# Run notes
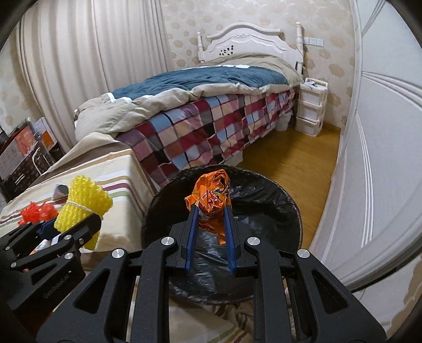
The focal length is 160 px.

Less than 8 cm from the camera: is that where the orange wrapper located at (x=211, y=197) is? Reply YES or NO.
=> NO
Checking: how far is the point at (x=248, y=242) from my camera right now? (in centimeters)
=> 7.6 cm.
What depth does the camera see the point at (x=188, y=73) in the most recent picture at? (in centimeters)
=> Estimated at 122.3 cm.
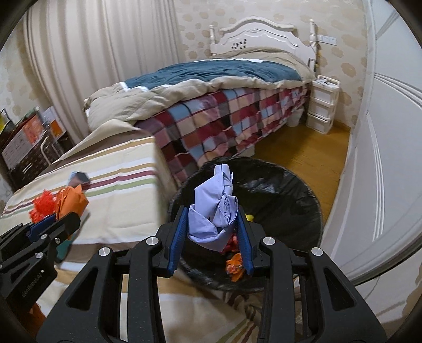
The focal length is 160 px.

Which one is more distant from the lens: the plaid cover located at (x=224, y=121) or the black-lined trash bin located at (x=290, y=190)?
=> The plaid cover is farther.
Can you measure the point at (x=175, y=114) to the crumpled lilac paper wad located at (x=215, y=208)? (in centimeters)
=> approx 47.3 cm
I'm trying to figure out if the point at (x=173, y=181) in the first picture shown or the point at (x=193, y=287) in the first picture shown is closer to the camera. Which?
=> The point at (x=193, y=287) in the first picture shown is closer.
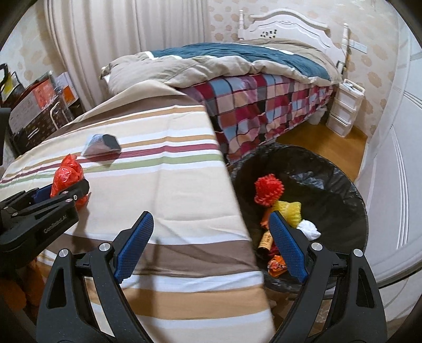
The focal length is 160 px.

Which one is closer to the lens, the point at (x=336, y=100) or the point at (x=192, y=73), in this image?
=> I'd say the point at (x=192, y=73).
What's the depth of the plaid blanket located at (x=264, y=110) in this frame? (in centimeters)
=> The depth is 64.1 cm.
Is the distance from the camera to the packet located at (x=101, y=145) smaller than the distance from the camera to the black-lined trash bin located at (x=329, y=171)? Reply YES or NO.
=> YES
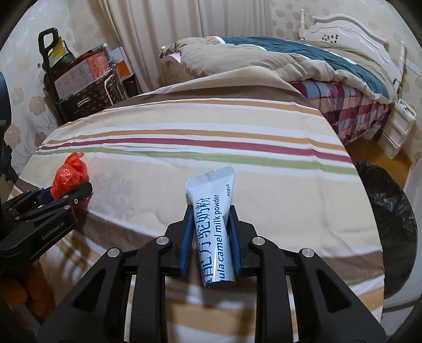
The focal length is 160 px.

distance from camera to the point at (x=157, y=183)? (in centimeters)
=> Looks like 16.1 cm.
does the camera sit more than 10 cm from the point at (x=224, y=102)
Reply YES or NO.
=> YES
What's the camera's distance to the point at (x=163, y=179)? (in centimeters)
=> About 16.3 cm.
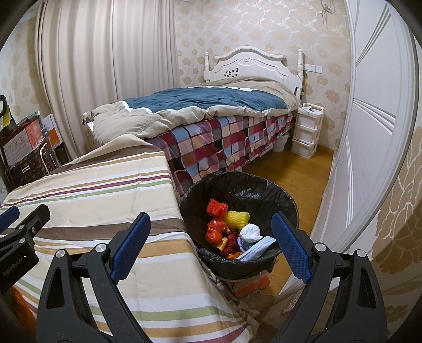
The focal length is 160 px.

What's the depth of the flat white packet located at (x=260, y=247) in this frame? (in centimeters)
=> About 31.5 cm.
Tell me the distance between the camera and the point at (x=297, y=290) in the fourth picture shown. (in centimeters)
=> About 5.0 cm.
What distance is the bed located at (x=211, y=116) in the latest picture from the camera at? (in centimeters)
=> 74.9 cm.
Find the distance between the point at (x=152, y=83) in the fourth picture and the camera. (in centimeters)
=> Depth: 162.0 cm.
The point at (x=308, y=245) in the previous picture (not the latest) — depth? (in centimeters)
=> 10.2 cm, roughly.
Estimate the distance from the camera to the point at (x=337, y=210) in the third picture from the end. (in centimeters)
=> 24.3 cm or so.
